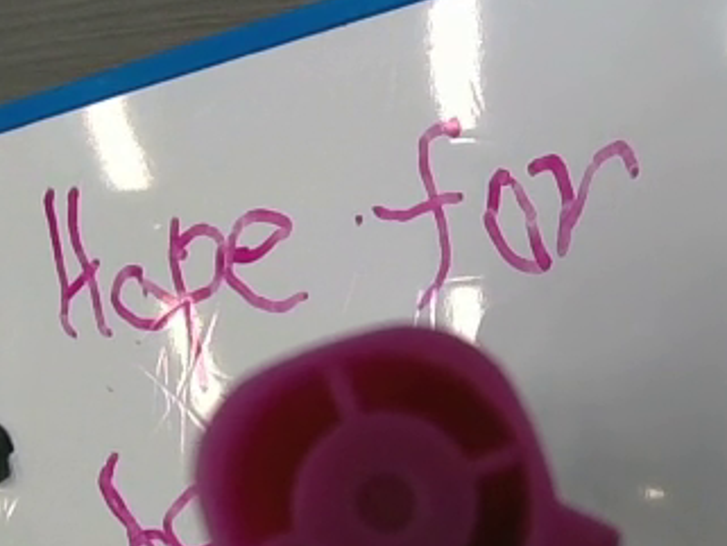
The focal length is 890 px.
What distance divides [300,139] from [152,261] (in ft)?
0.152

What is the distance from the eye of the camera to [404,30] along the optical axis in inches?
7.12

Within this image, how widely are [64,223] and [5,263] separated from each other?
2.1 cm

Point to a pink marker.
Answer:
(381, 506)

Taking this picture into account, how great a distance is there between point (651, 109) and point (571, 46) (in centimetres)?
1.9

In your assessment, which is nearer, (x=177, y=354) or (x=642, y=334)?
(x=642, y=334)

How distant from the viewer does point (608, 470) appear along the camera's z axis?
0.580ft

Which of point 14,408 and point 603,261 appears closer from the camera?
point 603,261

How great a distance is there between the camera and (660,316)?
17.0 cm

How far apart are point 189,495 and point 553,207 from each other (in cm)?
11.1

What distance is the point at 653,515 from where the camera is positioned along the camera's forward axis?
0.571 ft

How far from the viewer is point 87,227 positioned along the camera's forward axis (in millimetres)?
213

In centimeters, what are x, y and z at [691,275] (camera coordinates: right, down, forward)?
(6.4, 0.0, 16.7)

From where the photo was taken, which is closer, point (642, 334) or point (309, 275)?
point (642, 334)

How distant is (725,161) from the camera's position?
0.534ft

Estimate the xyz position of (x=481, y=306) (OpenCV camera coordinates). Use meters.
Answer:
(0.025, 0.007, 0.183)

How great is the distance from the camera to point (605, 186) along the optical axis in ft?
0.561

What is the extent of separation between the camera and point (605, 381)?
6.90 inches
